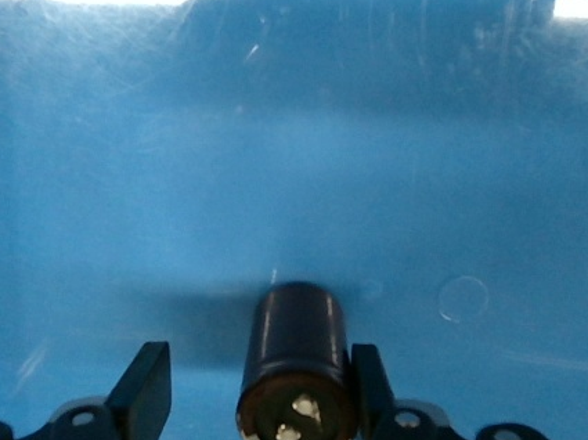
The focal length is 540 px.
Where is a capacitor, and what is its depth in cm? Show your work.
Pixel: (296, 370)
Endpoints: (244, 374), (350, 374)
Apparent size = 350 - 244 = 106 px
Real size ≈ 2.7 cm
Distance from the camera = focal length · real size / apparent size = 540 · 2.7 / 106 = 13.8 cm
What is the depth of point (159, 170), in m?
0.161
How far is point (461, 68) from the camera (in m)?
0.151
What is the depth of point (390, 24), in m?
0.148
